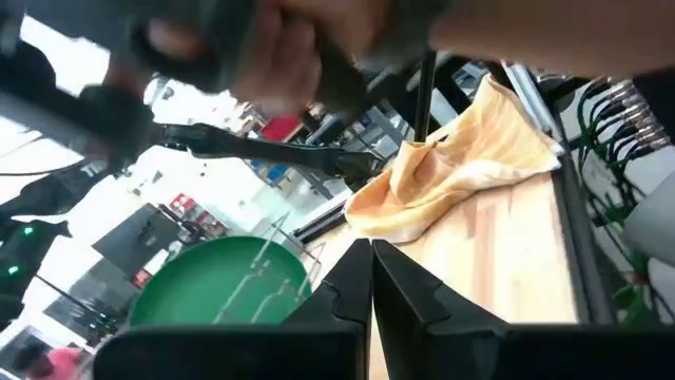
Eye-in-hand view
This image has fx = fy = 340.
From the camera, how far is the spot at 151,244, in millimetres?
2998 mm.
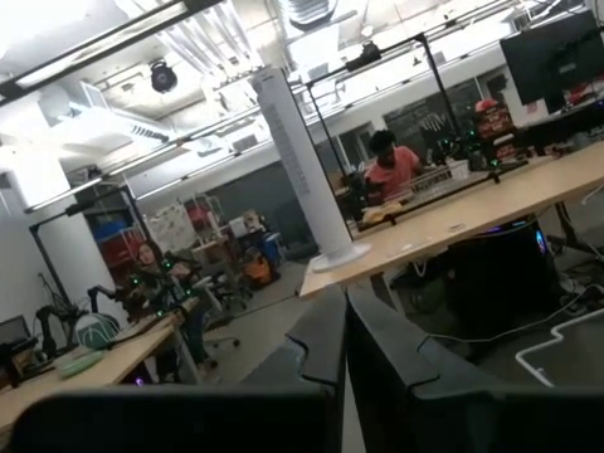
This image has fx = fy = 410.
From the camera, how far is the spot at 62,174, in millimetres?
4809 mm.
